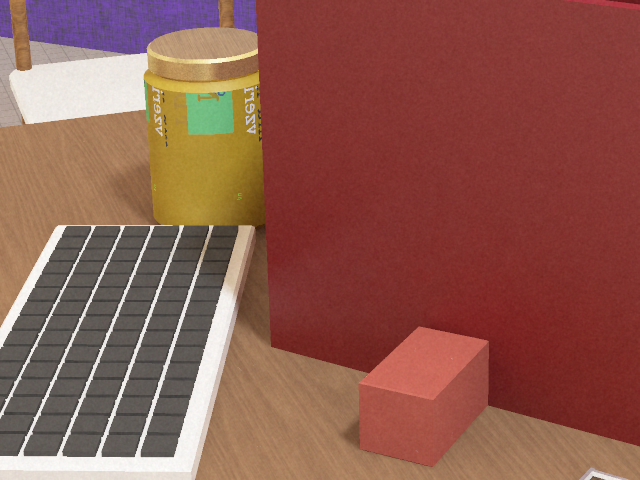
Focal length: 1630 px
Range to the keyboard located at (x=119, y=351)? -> ~0.882 m
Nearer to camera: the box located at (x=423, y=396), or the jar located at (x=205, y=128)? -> The box
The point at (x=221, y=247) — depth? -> ~1.009 m
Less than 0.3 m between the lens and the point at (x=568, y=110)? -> No
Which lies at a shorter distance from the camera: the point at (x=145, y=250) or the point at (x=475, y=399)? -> The point at (x=475, y=399)
